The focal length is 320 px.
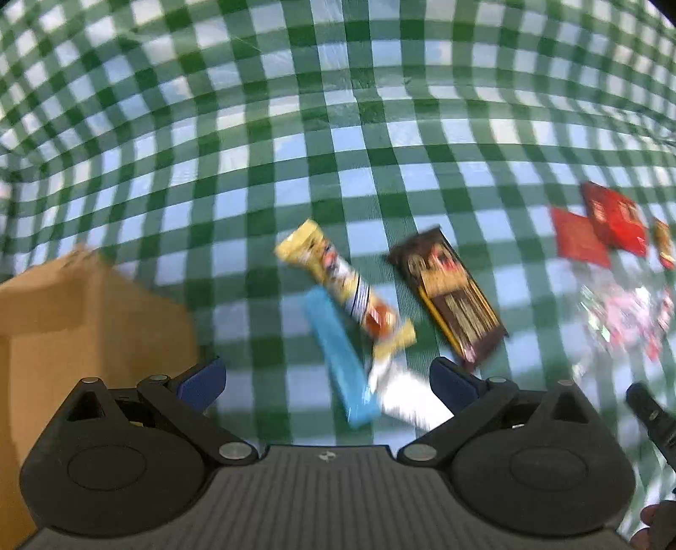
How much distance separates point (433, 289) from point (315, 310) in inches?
3.50

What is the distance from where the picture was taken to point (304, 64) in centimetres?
27.5

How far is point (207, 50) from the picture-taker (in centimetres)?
24.3

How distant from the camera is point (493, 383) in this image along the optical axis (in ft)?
0.29

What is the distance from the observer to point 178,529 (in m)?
0.03

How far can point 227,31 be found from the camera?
230 mm

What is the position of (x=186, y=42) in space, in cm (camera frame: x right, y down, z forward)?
(-14.9, -24.9, 22.9)

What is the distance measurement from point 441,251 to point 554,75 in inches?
12.70

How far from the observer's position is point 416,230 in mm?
253

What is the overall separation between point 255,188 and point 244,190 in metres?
0.01

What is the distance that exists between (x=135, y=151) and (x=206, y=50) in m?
0.15

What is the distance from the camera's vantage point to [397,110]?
292 mm

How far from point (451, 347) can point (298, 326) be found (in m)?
0.12

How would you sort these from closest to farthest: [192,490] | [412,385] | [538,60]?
[192,490]
[412,385]
[538,60]

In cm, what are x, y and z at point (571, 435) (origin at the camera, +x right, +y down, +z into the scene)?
(5.8, 3.7, 5.2)

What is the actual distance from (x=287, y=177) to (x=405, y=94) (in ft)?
0.54

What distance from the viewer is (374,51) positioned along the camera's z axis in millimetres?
266

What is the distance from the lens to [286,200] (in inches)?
10.74

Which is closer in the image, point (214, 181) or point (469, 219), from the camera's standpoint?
point (469, 219)

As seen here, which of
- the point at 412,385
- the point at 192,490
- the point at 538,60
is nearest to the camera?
the point at 192,490

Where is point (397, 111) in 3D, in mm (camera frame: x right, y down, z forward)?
(72, -181, 292)
